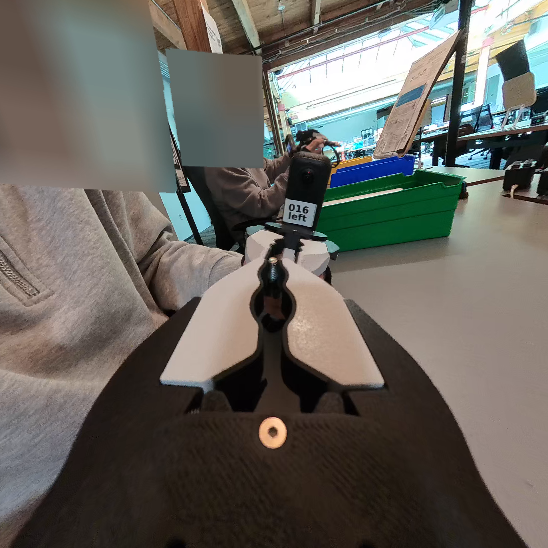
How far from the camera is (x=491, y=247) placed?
0.356 metres

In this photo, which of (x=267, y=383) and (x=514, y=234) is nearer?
(x=267, y=383)

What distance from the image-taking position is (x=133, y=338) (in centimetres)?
25.7

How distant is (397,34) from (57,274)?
7458 millimetres

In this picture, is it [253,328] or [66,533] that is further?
[253,328]

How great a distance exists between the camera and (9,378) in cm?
14.3

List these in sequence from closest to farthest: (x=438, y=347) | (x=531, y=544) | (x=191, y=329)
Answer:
(x=191, y=329) < (x=531, y=544) < (x=438, y=347)

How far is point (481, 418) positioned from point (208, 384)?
20.3cm

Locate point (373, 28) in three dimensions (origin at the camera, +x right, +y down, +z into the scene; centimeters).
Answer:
(199.3, -492.1, 460.6)

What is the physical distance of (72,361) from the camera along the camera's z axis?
0.640 ft

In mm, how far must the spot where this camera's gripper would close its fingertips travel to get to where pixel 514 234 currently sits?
460

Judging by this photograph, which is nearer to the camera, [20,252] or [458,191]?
[20,252]

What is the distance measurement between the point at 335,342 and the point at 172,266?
0.349m

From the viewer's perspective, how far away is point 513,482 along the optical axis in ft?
0.428

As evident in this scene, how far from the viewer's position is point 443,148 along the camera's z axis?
3.651 m

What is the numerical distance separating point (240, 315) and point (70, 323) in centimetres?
20.0

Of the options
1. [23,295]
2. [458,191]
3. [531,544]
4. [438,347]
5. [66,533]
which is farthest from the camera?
[458,191]

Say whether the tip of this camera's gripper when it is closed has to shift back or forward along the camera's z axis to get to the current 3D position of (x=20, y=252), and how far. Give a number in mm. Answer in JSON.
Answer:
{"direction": "forward", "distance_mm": 49}

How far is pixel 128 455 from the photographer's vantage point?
4.7 centimetres

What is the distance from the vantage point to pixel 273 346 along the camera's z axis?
27.5 centimetres

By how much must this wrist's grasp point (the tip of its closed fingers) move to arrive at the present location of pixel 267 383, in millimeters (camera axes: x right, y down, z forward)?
(-6, 116, 84)

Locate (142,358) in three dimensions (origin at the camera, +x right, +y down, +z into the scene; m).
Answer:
(-0.040, 0.026, 0.070)

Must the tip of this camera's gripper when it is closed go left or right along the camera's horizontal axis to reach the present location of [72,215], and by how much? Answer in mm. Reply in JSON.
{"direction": "left", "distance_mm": 197}

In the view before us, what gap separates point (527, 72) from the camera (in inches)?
70.14

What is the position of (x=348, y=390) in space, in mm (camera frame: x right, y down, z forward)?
(21, 32, 64)

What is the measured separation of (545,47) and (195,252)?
734.5 cm
